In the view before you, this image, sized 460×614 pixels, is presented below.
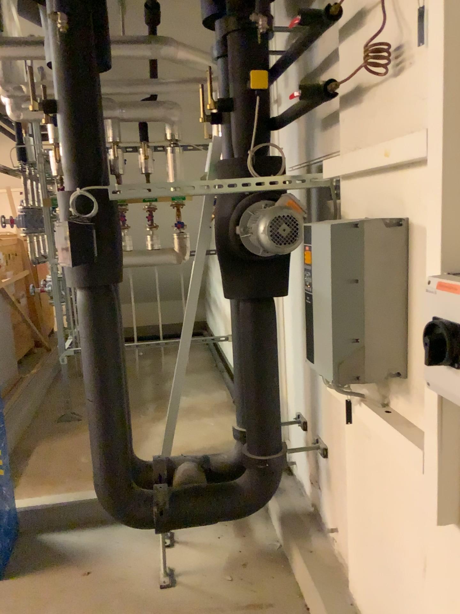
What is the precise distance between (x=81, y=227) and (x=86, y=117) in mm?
388

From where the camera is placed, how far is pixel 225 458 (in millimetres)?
2436

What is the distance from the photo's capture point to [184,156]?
3.56 meters

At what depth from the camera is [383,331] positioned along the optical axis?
130 centimetres

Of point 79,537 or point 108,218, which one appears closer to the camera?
point 108,218

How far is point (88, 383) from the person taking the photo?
1.98 metres

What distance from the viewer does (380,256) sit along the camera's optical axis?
4.16ft

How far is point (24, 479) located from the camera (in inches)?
119

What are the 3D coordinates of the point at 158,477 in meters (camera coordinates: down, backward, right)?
(0.78, -2.25, -0.31)

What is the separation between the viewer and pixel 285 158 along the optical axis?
2.10 m

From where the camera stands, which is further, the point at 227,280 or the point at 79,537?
the point at 79,537

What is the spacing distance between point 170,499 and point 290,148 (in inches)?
60.2

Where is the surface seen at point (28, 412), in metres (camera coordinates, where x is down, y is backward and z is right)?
(0.85, -3.84, -1.51)

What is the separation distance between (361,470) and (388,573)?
11.9 inches

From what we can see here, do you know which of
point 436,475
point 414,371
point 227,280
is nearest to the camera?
point 436,475

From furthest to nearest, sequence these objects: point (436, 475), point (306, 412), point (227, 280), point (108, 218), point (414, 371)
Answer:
point (306, 412) > point (227, 280) > point (108, 218) > point (414, 371) > point (436, 475)

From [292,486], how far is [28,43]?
2.80m

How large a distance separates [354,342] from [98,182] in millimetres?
1065

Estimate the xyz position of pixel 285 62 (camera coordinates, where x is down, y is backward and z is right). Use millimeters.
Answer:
(-908, -1943, 215)

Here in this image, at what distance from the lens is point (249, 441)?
230 centimetres

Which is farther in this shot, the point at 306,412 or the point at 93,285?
the point at 306,412

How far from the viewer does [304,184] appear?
2090 mm

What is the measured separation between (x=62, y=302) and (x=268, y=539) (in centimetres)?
234
